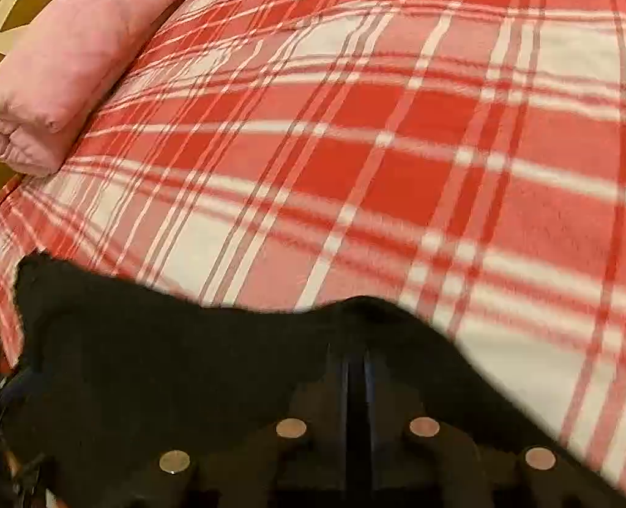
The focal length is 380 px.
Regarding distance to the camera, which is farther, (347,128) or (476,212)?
(347,128)

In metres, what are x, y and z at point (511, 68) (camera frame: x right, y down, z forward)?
(0.072, -0.070, 0.115)

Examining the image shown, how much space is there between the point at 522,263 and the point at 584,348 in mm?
28

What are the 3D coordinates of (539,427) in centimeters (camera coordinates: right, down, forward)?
(5.2, 4.1, 7.1)

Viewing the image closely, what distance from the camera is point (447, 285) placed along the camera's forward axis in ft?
0.32

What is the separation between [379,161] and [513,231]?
0.05 m

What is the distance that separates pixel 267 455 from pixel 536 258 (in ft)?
0.26

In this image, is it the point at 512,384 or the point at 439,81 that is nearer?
the point at 512,384

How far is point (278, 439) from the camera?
0.07 metres

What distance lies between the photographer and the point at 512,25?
0.12 metres

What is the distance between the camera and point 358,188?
0.408 ft

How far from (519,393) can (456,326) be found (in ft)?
0.08

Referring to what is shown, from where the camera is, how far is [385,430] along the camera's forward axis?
0.225 feet

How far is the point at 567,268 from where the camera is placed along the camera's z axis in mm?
82

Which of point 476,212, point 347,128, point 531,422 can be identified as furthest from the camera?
point 347,128

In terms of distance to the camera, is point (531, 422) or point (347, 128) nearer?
point (531, 422)

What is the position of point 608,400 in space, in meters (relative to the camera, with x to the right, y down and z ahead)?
(0.068, 0.035, 0.064)

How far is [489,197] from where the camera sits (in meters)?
0.10

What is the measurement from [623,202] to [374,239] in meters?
0.08

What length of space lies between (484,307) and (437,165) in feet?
0.16

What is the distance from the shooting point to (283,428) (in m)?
0.07

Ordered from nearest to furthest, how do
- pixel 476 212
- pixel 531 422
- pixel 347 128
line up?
pixel 531 422, pixel 476 212, pixel 347 128

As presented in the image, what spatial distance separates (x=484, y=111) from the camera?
0.11 m
